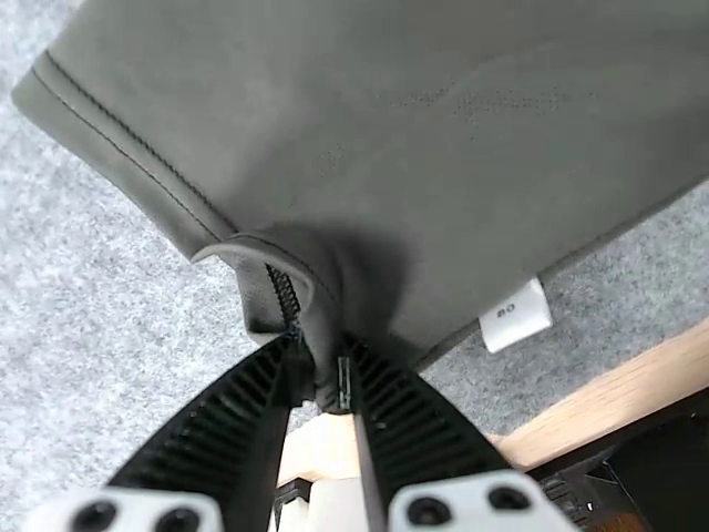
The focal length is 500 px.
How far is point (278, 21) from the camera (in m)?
0.153
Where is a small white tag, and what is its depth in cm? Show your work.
Location: (513, 317)
Edge pixels: (505, 299), (524, 338)
Span in pixels = √((524 − 505)² + (338 − 299)²) = 43 px
Actual span ≈ 1.6 cm
Distance from the camera = focal length × actual span / span in pixels = 500 × 1.6 / 43 = 18.6 cm
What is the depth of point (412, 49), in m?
0.156
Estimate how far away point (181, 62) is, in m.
0.160
